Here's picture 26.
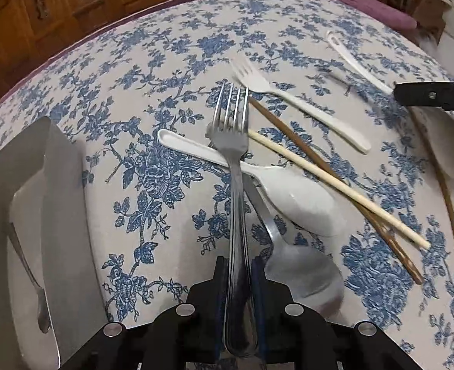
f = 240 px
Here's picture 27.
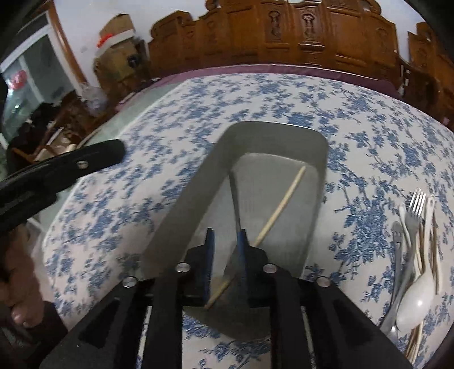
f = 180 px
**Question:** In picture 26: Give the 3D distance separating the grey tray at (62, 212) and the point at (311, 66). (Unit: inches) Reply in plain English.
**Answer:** Straight-line distance, the grey tray at (62, 212) to the point at (311, 66): 10.5 inches.

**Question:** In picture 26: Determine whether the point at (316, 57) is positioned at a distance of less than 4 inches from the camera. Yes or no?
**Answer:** no

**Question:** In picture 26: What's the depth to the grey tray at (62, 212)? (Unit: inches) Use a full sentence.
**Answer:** The grey tray at (62, 212) has a depth from the camera of 5.1 inches.

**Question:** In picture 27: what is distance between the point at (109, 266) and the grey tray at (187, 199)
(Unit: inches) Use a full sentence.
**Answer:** The Euclidean distance from the point at (109, 266) to the grey tray at (187, 199) measures 6.3 inches.

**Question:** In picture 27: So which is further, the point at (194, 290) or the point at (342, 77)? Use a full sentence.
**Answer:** Of the point at (194, 290) and the point at (342, 77), the one farther from the camera is the point at (342, 77).

